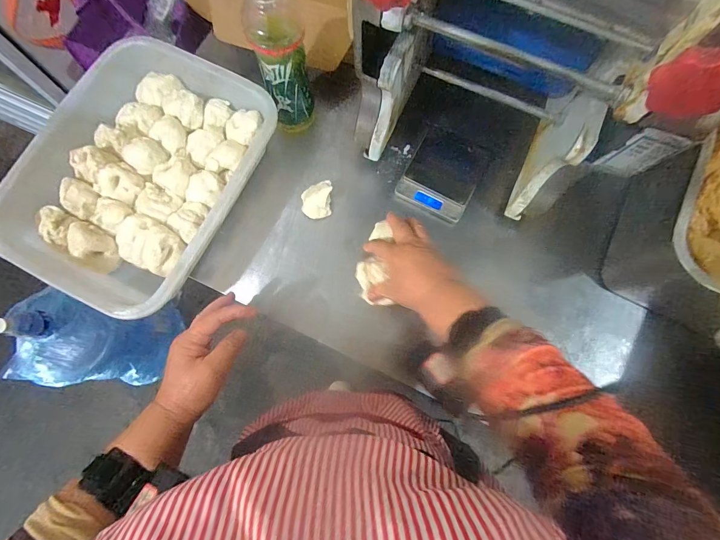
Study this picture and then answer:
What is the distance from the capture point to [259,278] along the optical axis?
0.499 m

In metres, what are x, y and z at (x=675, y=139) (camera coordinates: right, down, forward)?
(0.255, -0.106, 0.293)

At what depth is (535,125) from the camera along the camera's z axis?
518mm

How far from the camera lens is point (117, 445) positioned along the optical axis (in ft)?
1.036

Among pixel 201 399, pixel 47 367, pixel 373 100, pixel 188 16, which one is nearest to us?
pixel 201 399

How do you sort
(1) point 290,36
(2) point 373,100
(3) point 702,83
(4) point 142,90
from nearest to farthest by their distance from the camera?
(3) point 702,83 → (1) point 290,36 → (2) point 373,100 → (4) point 142,90

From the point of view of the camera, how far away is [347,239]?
0.515 m

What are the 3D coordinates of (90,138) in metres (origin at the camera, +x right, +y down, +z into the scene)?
(-0.387, -0.189, 0.492)

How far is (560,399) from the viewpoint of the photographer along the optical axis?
0.263 m

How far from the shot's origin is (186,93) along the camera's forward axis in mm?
492

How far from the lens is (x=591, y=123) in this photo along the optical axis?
0.355 metres

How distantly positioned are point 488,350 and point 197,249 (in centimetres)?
34.5

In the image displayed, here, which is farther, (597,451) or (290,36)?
(290,36)

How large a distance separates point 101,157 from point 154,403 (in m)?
0.349

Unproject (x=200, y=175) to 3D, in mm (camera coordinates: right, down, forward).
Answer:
(-218, -129, 470)

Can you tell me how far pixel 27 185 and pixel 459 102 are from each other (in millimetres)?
600

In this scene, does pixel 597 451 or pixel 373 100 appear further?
pixel 373 100

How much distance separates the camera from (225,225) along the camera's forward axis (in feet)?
1.696

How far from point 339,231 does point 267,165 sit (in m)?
0.160

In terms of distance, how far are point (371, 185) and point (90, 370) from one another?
34.80 inches

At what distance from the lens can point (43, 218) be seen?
1.468 ft

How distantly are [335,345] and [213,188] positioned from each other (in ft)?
0.893

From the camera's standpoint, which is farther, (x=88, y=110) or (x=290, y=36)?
(x=88, y=110)
